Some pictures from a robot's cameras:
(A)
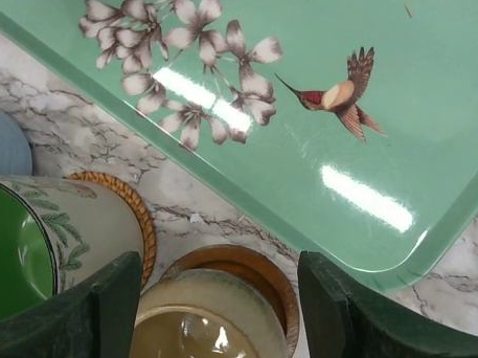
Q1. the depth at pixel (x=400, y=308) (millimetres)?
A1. 90 millimeters

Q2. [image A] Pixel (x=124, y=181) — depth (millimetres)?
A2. 312 millimeters

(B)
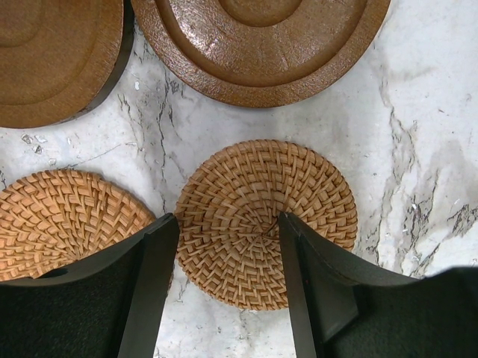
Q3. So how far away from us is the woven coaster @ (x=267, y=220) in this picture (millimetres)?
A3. 151 millimeters

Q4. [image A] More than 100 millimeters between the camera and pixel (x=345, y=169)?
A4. yes

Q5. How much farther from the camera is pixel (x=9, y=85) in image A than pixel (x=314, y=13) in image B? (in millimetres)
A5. 205 millimeters

